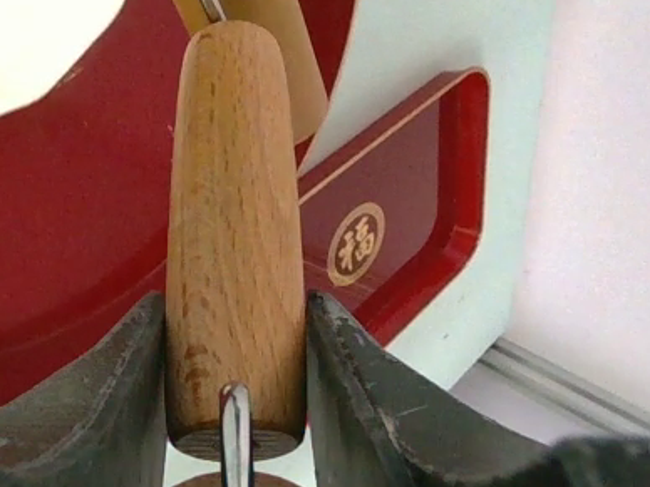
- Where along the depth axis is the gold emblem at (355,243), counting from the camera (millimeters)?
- 453 millimeters
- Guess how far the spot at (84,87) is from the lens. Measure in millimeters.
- 262 millimeters
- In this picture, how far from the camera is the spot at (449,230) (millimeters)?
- 548 millimeters
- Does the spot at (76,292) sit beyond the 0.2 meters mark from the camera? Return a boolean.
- true
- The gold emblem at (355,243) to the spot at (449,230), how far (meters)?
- 0.120 meters
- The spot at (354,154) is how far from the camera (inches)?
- 15.3 inches
